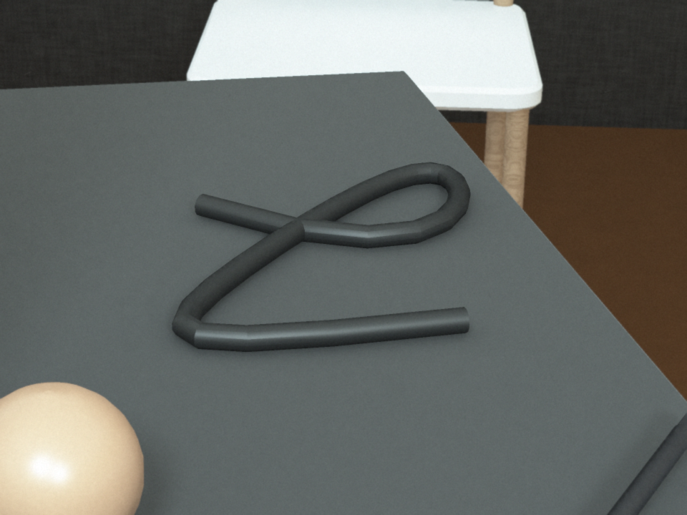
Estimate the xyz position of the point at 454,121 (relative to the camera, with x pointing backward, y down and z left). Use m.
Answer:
(-3.403, -0.267, -0.218)

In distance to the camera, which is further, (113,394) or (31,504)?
(113,394)

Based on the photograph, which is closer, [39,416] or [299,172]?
[39,416]

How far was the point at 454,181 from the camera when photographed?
50.8cm

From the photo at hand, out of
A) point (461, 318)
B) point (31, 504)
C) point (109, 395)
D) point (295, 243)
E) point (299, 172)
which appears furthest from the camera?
point (299, 172)

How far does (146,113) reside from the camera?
0.58 metres

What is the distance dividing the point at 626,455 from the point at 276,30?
1975mm

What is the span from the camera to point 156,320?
1.414ft

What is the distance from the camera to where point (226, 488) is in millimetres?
358

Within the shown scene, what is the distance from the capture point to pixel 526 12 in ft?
10.86

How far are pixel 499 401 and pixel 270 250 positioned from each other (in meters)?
0.09

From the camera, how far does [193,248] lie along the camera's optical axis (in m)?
0.47

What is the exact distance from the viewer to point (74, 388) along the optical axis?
325 millimetres

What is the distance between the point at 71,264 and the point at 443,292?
99 millimetres

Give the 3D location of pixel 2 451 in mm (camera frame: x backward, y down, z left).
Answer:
(-313, 35, 62)

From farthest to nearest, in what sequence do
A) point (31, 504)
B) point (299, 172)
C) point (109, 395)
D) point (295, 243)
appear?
point (299, 172), point (295, 243), point (109, 395), point (31, 504)

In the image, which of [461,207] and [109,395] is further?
[461,207]

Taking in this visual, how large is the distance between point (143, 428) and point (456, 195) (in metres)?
0.15

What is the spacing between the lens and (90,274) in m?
0.46

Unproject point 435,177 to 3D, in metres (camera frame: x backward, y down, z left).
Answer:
(-0.519, -0.024, -0.028)

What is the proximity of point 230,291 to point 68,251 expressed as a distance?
0.05 m

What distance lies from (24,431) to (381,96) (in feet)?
1.01

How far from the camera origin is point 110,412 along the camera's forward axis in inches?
12.73
